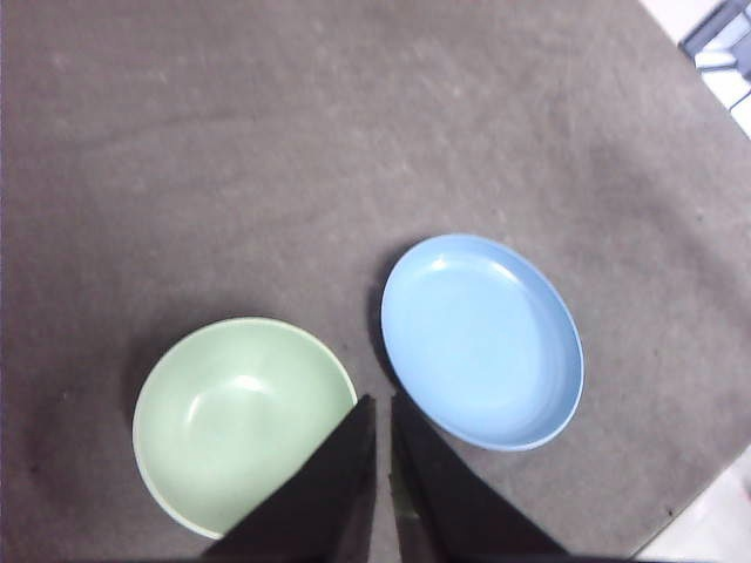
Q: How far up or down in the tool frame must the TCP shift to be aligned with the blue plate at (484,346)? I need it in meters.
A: Down by 0.15 meters
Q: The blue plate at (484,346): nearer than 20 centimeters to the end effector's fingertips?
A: No
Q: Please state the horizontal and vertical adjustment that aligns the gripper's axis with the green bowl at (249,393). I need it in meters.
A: Left by 0.10 meters, then down by 0.14 meters
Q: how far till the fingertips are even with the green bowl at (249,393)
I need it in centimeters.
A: 23 centimeters
